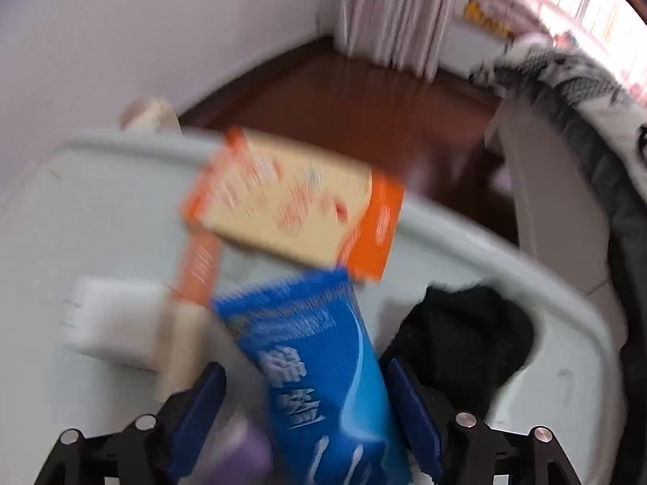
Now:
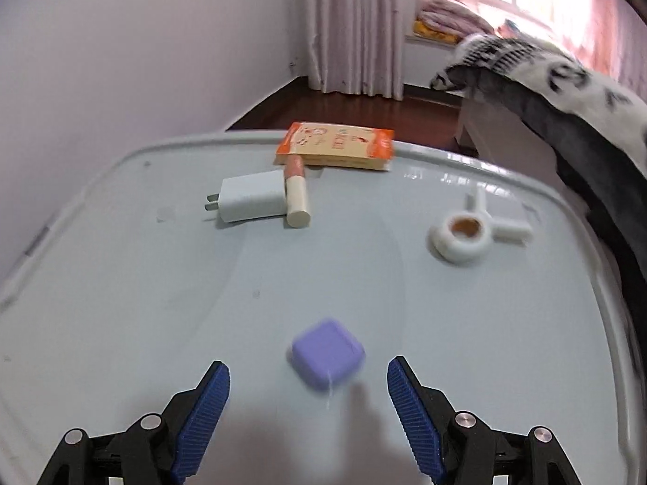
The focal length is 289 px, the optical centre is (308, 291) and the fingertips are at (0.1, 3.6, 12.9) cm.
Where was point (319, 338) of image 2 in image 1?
out of view
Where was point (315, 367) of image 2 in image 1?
out of view
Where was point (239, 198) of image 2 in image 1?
[91, 336]
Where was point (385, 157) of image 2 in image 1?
[371, 271]
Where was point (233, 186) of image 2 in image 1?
[93, 307]
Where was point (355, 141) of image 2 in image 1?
[325, 215]
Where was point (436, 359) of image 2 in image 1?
out of view
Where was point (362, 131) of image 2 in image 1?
[347, 183]
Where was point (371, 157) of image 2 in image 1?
[342, 267]
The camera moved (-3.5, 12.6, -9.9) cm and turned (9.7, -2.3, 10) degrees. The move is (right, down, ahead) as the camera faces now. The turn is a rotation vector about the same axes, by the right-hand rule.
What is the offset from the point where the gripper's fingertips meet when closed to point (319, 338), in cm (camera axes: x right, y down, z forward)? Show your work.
In image 1: out of view, so can't triangulate
Depth by eye ≈ 14.4 cm
Right of the camera = (x - centre x) × depth / focal length = (319 - 308) × 14.4 / 289 = 0.5 cm
Down from the camera = (y - centre y) × depth / focal length = (338 - 291) × 14.4 / 289 = 2.3 cm
Offset = (right, down, depth) - fingertips = (0.5, 2.3, 14.4) - (0.1, 3.6, 12.9) = (0.4, -1.3, 1.5) cm
Between the fingers? no
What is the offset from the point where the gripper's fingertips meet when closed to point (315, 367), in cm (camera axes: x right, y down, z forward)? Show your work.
In image 1: out of view, so can't triangulate
Depth by eye ≈ 13.6 cm
Right of the camera = (x - centre x) × depth / focal length = (315 - 308) × 13.6 / 289 = 0.3 cm
Down from the camera = (y - centre y) × depth / focal length = (367 - 291) × 13.6 / 289 = 3.6 cm
Offset = (right, down, depth) - fingertips = (0.3, 3.6, 13.6) - (0.1, 3.6, 12.9) = (0.2, 0.0, 0.7) cm
Between the fingers? maybe
